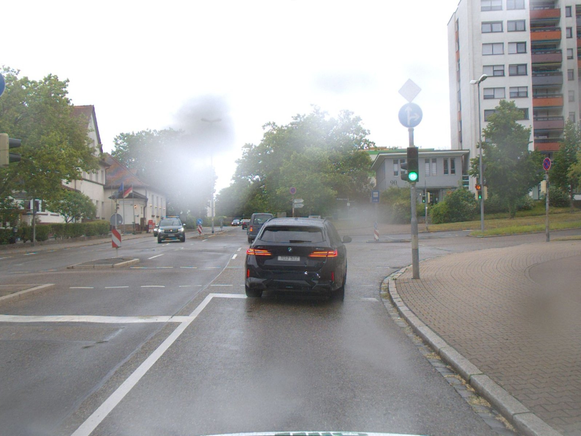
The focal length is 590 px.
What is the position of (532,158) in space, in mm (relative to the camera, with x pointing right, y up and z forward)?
(21409, 4994, 51877)

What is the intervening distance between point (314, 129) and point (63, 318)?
228 ft

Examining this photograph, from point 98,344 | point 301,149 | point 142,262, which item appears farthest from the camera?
point 301,149

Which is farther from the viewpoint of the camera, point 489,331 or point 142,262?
point 142,262

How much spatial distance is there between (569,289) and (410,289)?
2966mm

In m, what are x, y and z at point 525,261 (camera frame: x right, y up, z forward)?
(6.58, -1.17, 16.46)

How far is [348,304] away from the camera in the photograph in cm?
996

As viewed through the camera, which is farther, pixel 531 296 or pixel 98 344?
pixel 531 296

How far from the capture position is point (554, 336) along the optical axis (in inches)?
272

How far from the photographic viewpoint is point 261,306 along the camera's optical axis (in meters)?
10.1

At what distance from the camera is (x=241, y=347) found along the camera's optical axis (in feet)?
32.5

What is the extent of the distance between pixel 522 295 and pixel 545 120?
69.3 metres

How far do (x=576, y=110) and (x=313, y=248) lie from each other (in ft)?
250

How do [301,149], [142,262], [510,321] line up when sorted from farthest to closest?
[301,149]
[142,262]
[510,321]

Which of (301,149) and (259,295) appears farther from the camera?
(301,149)

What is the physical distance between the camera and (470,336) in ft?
23.5

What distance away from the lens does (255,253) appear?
10.1 meters

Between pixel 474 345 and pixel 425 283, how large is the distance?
247 inches

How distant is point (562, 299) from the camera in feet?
31.3

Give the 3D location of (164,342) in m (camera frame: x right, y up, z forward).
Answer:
(-1.51, -1.42, 7.04)

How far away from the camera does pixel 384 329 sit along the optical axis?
8.16m

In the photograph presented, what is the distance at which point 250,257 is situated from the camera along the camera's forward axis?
1018 centimetres

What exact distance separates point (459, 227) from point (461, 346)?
45045 mm
